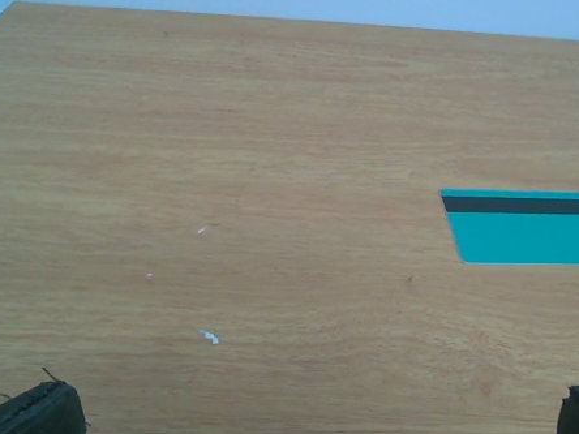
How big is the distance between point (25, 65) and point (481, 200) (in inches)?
12.10

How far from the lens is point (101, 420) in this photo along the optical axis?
179 mm

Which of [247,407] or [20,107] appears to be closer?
[247,407]

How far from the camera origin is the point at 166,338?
204 mm

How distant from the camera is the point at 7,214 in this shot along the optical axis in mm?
252

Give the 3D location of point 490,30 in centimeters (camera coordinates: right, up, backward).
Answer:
(17.1, 15.8, -42.7)

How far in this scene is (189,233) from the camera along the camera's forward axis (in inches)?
9.68

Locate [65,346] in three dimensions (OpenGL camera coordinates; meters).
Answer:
(-0.087, -0.050, -0.201)

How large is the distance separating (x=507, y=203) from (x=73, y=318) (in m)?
0.22

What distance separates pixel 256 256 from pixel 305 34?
0.24 metres

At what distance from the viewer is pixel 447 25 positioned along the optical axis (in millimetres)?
426

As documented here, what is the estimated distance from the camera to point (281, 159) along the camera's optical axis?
29.0 cm

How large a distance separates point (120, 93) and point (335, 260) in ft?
0.62

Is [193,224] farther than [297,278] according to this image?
Yes

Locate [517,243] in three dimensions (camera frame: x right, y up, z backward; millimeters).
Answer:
(114, -13, -248)

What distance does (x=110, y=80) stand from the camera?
0.34m

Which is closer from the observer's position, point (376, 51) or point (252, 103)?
point (252, 103)

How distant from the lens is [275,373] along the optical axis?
0.19 m

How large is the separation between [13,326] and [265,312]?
0.10 meters

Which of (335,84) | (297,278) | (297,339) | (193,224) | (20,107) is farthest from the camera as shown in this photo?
(335,84)

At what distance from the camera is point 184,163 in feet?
0.93

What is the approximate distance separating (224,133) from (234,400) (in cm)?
16.8

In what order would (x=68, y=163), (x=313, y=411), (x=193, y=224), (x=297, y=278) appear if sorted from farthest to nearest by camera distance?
(x=68, y=163)
(x=193, y=224)
(x=297, y=278)
(x=313, y=411)
